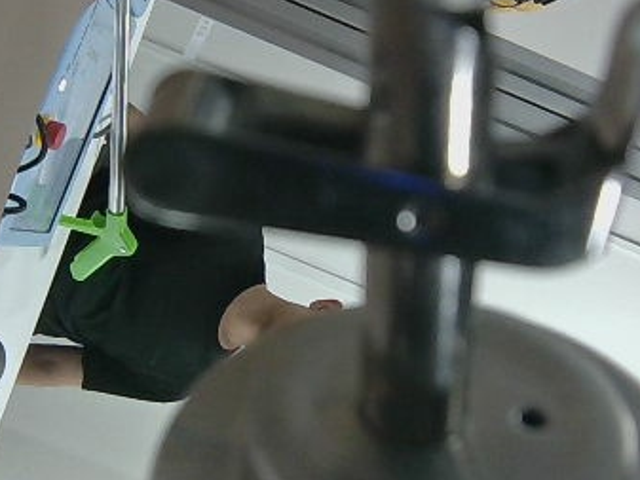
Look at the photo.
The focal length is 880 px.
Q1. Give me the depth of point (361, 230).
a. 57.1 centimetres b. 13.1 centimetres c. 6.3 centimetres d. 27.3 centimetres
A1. b. 13.1 centimetres

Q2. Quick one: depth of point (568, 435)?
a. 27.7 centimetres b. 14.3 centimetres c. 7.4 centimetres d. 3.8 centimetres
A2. b. 14.3 centimetres

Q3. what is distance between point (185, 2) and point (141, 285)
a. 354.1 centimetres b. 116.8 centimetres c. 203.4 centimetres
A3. b. 116.8 centimetres

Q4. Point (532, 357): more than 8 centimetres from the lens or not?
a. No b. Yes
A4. b. Yes

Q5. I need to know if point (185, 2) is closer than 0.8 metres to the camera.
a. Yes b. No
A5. a. Yes

